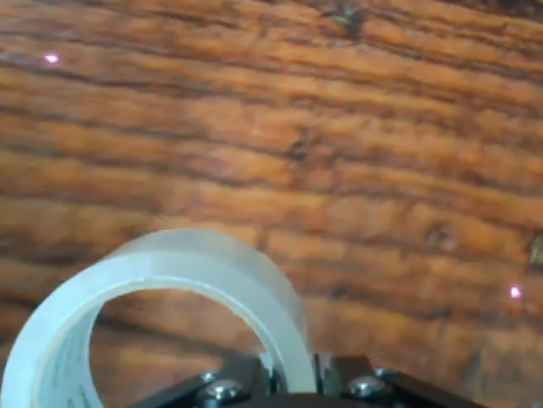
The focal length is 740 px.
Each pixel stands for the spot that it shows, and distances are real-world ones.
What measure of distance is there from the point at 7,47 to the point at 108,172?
8.8cm

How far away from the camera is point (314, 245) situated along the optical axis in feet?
1.412

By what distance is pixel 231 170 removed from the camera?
42.6cm

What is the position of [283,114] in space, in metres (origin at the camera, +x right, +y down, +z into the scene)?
(0.007, -0.051, 0.424)

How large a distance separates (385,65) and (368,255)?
0.110 meters

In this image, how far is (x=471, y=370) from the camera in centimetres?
43.7

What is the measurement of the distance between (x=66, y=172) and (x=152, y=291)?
0.082m

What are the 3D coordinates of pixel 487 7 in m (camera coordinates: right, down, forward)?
(0.125, -0.113, 0.420)

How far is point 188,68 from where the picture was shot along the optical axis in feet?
1.382

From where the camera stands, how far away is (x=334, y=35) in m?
0.421

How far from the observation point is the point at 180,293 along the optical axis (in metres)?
0.432

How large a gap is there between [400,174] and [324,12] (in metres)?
0.103

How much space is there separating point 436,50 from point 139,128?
176 millimetres

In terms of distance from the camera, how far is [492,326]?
435mm

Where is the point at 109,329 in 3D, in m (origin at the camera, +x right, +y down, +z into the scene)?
(-0.091, 0.071, 0.433)

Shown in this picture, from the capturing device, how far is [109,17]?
418mm

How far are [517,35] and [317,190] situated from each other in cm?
14.7

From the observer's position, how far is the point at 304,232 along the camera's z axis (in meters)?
0.430
